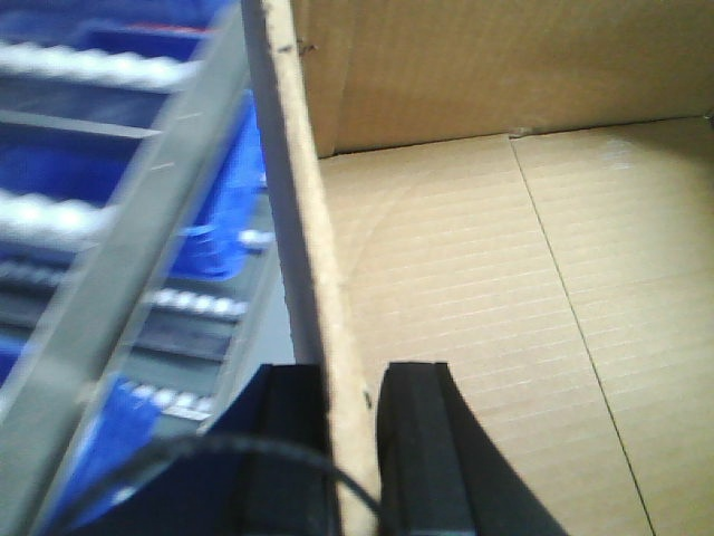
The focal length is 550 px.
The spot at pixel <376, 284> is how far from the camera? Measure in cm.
29.6 centimetres

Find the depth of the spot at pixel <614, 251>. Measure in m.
0.317 metres

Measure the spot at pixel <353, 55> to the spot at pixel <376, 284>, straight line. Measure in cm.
11.7 centimetres

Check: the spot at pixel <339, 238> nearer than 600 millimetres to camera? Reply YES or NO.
YES

